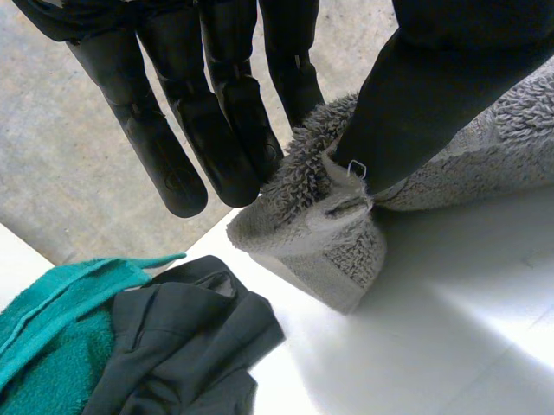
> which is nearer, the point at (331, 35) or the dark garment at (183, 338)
It's the dark garment at (183, 338).
